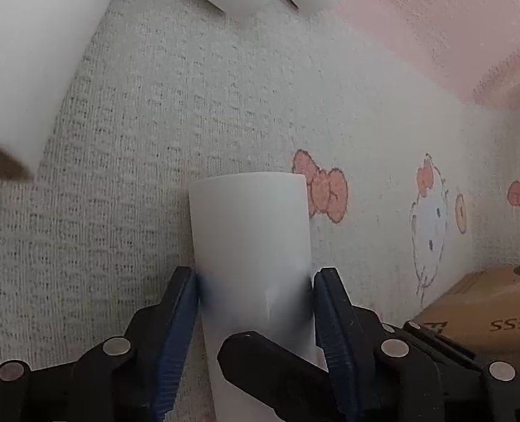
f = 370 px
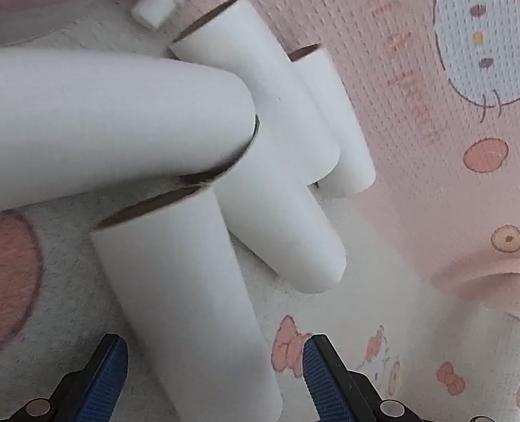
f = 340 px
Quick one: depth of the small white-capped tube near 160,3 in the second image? Looks like 11.7 cm.
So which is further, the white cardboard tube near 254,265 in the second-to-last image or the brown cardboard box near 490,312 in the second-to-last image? The farther one is the brown cardboard box.
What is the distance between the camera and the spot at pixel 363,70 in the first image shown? 26.3 cm or so.
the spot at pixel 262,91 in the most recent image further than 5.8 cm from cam yes
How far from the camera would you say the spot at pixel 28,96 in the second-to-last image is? Estimated at 6.3 cm.
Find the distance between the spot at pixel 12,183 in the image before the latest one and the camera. About 9.0 cm from the camera.
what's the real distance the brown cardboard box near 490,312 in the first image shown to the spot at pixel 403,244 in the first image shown It comes to 9.2 cm.
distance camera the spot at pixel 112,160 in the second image Roughly 8.4 cm from the viewpoint.
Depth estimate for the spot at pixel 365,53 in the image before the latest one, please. Looks like 27.2 cm.
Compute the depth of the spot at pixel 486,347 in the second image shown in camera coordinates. Depth: 42.8 cm.
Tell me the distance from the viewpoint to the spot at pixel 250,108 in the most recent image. It's about 12.4 cm away.
